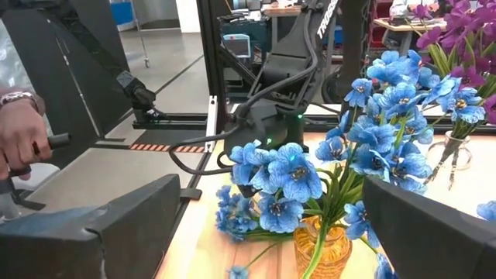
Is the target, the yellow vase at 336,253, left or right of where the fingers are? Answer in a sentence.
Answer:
Relative to the end effector, the yellow vase at 336,253 falls on the right.
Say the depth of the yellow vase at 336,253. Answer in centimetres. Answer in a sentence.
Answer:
From where the picture was taken, the yellow vase at 336,253 is about 30.1 centimetres away.
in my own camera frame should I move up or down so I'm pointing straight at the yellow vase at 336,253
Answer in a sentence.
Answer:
In the camera picture, the vertical way to aim at the yellow vase at 336,253 is down.
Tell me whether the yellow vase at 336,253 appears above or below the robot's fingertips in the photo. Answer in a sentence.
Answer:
The yellow vase at 336,253 appears below the robot's fingertips in the photo.
